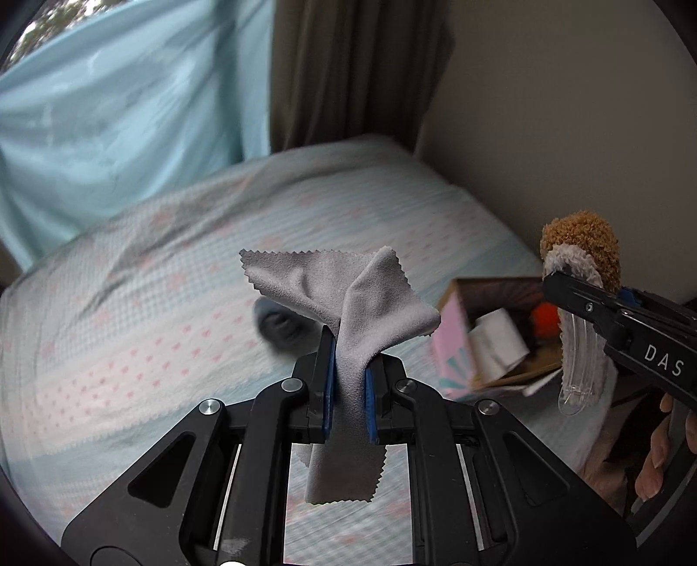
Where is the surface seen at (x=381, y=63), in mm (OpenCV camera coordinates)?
(111, -707, 714)

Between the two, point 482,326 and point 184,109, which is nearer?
point 482,326

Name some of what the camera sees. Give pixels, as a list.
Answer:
- hair clip (580, 248)
- grey cloth (344, 296)

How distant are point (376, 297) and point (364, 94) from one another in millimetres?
866

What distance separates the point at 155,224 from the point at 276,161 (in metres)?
0.369

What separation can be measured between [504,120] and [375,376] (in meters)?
0.878

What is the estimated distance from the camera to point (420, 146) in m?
0.973

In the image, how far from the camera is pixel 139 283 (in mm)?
468

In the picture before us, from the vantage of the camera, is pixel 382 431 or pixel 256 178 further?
pixel 256 178

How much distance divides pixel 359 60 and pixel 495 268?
0.733 metres

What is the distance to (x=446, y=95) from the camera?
761mm

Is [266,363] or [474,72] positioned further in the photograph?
[474,72]

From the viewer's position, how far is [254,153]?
864mm

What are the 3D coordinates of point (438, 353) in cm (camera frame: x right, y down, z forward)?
(15.7, 14.5, 43.7)

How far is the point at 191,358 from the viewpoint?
1.310 feet

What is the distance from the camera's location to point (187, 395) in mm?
355

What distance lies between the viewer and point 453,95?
741 mm

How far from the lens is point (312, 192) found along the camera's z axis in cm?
68.1
